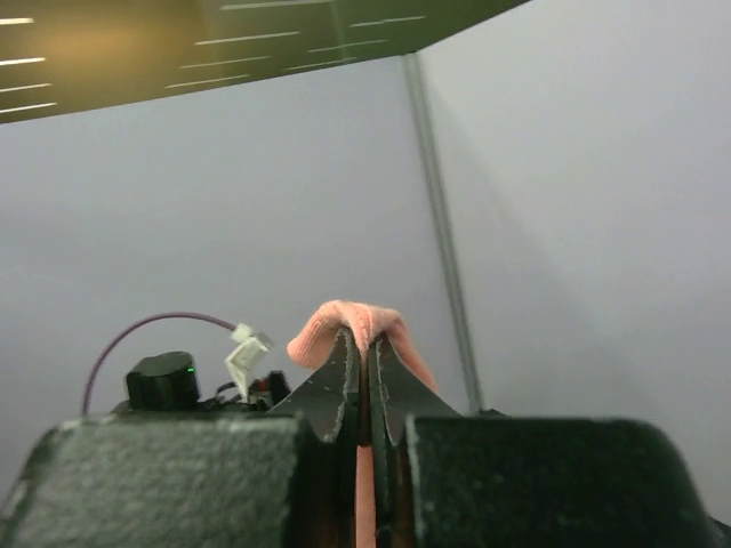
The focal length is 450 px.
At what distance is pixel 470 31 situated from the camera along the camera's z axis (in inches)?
33.27

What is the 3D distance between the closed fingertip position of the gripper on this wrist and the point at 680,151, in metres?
0.681

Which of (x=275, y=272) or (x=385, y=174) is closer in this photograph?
(x=275, y=272)

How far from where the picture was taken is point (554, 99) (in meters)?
0.752

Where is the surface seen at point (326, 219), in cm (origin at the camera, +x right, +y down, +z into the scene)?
(-9.9, -13.3, 100.6)

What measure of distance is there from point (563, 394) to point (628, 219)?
1.490 ft

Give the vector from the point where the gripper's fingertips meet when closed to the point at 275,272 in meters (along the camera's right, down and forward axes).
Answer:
(-0.203, -0.034, 0.823)

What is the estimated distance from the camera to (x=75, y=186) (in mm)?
815

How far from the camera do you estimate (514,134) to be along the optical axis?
0.848 metres

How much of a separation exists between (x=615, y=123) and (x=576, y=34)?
0.150m

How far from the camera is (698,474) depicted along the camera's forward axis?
31.47 inches

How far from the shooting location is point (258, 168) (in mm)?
934

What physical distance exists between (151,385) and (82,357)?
0.508 metres

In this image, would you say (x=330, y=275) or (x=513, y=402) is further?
(x=513, y=402)

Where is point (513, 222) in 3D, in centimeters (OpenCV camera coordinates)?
(29.9, -11.9, 93.1)

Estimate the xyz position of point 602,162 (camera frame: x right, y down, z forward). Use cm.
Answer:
(38.0, -19.0, 72.6)

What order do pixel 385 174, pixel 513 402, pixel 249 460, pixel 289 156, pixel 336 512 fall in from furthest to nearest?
pixel 513 402 → pixel 385 174 → pixel 289 156 → pixel 336 512 → pixel 249 460

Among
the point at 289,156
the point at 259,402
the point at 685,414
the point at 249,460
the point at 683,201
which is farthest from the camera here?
the point at 289,156

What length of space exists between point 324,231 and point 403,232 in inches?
7.89

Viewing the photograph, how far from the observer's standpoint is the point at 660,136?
0.639 m

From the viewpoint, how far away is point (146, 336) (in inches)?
35.17

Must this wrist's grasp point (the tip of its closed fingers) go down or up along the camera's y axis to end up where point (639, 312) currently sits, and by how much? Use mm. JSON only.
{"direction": "down", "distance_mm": 39}

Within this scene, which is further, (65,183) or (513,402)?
(513,402)

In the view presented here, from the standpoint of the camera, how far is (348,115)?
3.283ft

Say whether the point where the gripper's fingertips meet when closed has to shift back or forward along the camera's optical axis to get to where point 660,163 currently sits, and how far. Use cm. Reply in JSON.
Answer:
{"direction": "forward", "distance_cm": 50.3}

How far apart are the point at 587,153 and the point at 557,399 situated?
567 millimetres

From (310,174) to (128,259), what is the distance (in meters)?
0.406
